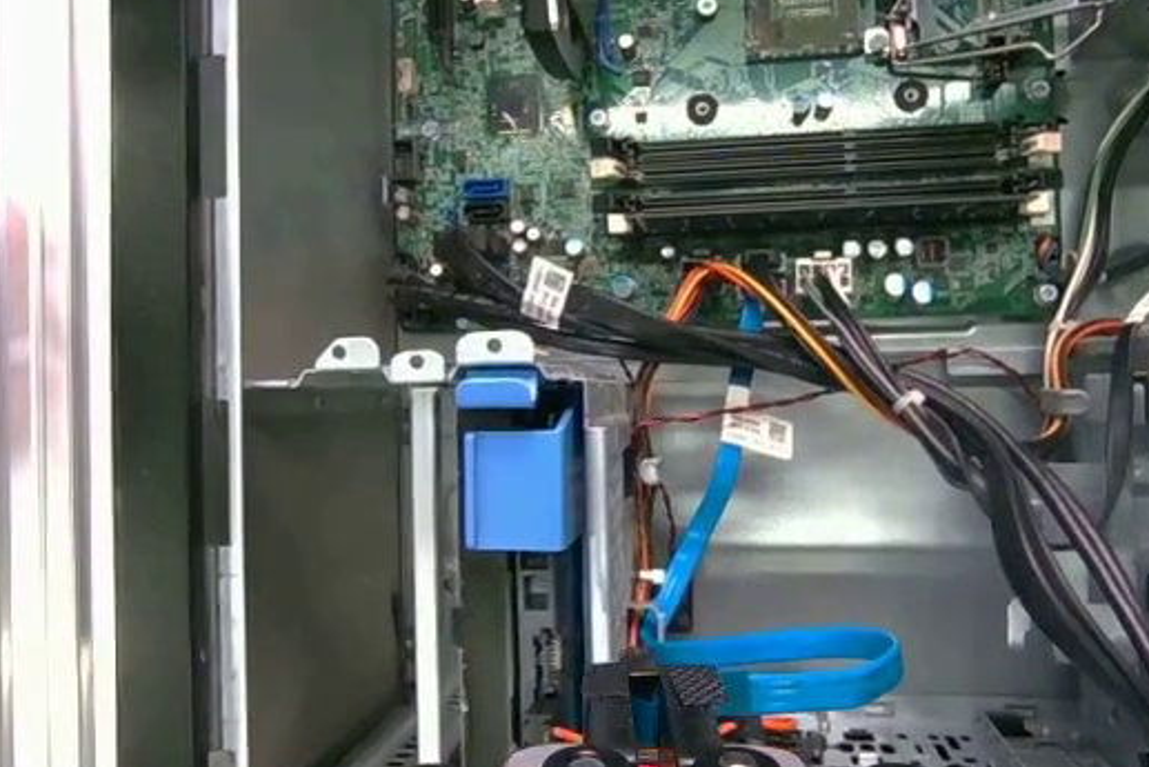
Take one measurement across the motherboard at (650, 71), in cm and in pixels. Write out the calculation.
Physical size ~ 24.6 cm
Opposite edges: (396, 71), (1056, 71)
Size in pixels = 1056 - 396 = 660 px
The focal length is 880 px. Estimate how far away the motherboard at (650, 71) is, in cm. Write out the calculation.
Depth = focal length * physical size / size in pixels = 880 * 24.6 / 660 = 32.8 cm
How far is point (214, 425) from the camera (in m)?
0.193
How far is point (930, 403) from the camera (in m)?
0.266
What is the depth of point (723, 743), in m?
0.126
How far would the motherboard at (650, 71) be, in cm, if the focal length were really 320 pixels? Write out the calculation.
Depth = focal length * physical size / size in pixels = 320 * 24.6 / 660 = 11.9 cm
